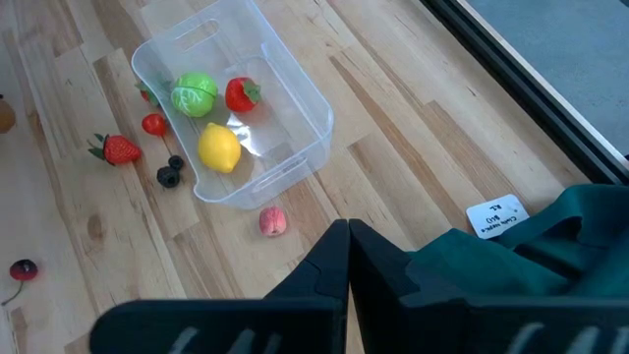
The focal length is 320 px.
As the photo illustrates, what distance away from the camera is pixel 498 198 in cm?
32.9

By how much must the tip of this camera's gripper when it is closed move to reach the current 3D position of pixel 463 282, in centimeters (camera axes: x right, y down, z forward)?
(11.2, 6.9, 15.9)

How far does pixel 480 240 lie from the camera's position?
277 millimetres

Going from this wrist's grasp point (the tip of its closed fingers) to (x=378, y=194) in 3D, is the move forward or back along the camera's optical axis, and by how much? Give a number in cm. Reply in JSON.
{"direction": "forward", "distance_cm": 23.4}

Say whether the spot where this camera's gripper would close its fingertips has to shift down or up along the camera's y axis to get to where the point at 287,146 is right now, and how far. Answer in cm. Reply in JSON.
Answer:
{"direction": "up", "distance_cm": 5.6}

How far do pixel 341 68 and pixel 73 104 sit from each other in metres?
0.358

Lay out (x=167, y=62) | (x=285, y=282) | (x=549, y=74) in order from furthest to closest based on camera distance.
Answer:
(x=549, y=74)
(x=167, y=62)
(x=285, y=282)

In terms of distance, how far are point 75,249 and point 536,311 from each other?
44.3 cm

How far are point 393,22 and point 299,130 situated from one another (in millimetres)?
193

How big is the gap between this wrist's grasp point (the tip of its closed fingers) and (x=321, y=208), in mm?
235

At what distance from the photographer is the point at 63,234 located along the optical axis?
1.193 feet

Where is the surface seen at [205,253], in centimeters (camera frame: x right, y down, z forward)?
(-11.9, 8.0, 34.0)

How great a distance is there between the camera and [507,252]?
269mm

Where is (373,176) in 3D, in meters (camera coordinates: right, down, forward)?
(0.061, -0.002, 0.350)

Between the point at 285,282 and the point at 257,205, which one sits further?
the point at 257,205

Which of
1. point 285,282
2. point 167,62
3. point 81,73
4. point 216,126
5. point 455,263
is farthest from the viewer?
point 81,73

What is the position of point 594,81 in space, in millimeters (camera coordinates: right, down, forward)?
(1022, -360, 1174)

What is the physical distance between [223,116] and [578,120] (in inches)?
15.59

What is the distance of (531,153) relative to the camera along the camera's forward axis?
13.44 inches

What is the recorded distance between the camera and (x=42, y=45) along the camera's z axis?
1.515ft

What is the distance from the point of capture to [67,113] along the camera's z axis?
16.46 inches

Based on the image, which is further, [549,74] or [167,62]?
[549,74]

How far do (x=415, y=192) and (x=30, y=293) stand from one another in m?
0.430

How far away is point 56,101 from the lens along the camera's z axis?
0.426m

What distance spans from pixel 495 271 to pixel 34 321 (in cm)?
45.8

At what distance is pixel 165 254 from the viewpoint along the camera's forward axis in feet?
1.128

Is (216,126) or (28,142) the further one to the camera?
(28,142)
